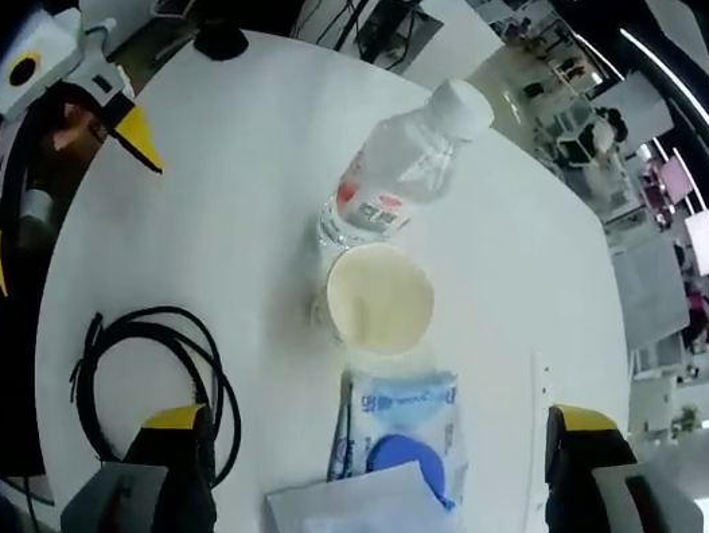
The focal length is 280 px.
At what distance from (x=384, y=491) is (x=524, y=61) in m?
5.558

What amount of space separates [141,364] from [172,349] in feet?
0.106

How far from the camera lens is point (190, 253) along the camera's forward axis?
205mm

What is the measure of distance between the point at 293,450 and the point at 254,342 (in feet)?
0.295

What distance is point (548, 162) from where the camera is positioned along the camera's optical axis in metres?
2.393

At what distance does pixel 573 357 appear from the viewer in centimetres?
37.7

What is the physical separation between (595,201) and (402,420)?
3518mm

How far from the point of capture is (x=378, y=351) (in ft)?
0.508

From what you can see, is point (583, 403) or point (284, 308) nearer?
point (284, 308)

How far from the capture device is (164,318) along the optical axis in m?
0.180

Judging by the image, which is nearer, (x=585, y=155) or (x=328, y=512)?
(x=328, y=512)

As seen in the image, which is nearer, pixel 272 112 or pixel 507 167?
pixel 272 112

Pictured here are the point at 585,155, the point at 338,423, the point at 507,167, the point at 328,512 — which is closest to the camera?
the point at 328,512

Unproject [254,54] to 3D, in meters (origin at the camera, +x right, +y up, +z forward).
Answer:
(-0.149, 0.305, 0.309)

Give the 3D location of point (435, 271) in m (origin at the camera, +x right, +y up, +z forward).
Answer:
(0.086, -0.005, 0.298)

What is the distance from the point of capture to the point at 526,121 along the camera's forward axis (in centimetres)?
275.6

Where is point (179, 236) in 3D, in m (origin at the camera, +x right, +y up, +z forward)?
(-0.146, 0.027, 0.205)

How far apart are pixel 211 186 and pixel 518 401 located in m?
0.420

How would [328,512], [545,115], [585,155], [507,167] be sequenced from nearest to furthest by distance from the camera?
[328,512], [507,167], [585,155], [545,115]

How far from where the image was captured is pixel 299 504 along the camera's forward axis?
152 millimetres

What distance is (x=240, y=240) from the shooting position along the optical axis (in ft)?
0.740

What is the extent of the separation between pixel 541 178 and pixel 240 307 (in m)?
0.652

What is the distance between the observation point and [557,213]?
0.510 m
